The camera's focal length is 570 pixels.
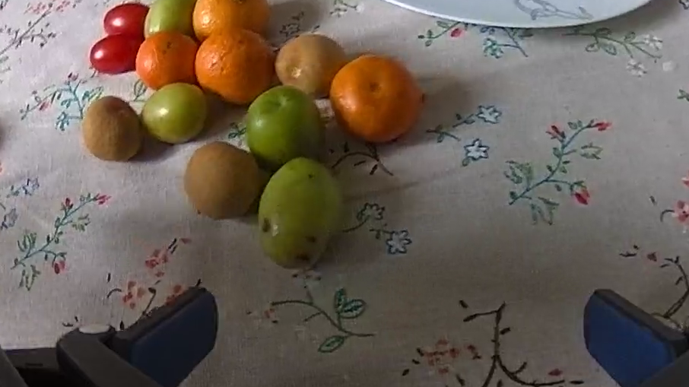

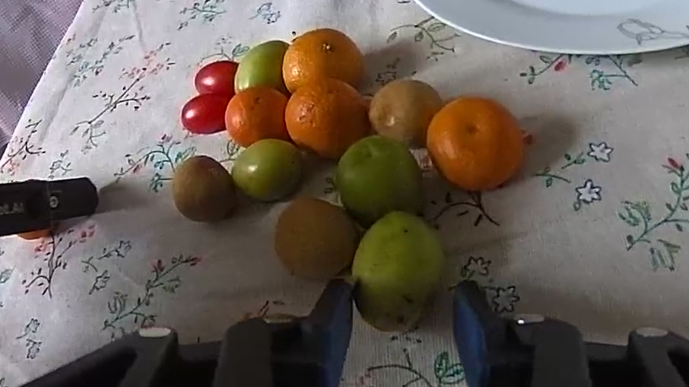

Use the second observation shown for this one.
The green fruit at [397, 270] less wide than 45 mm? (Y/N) Y
